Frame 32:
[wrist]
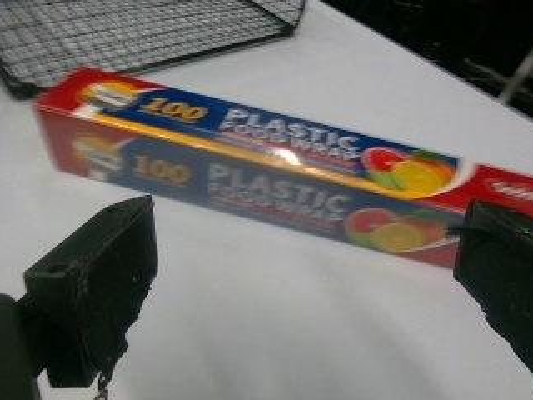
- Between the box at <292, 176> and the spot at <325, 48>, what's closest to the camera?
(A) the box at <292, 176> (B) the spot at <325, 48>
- A
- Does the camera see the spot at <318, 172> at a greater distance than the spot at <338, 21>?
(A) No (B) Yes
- A
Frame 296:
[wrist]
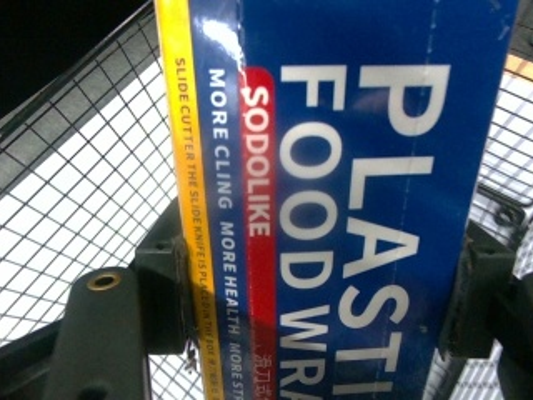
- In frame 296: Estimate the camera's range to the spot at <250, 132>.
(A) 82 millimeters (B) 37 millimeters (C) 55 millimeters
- C
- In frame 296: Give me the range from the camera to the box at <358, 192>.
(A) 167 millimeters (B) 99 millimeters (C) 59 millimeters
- C
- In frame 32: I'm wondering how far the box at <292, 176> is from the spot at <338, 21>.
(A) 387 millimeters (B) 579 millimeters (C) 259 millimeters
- A
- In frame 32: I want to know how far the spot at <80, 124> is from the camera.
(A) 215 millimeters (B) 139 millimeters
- A
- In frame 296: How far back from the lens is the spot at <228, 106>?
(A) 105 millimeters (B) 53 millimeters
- B
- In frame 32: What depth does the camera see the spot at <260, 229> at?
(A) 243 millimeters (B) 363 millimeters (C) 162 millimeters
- A
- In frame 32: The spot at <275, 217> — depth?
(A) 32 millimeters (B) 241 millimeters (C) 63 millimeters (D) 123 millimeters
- B
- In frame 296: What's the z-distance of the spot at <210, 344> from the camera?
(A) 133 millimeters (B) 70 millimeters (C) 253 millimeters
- B
